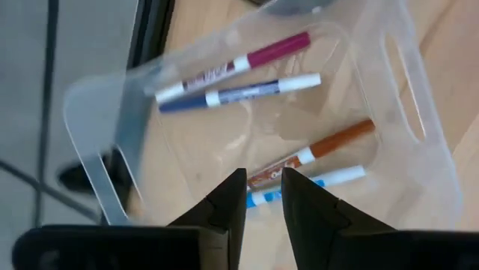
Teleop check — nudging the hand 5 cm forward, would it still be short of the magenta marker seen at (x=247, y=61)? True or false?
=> True.
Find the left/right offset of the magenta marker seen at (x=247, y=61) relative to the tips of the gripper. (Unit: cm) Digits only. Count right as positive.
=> -0.6
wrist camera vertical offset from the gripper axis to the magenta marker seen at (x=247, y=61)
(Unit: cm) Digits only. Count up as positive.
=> 4.6
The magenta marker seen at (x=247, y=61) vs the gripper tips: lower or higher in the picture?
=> Higher.
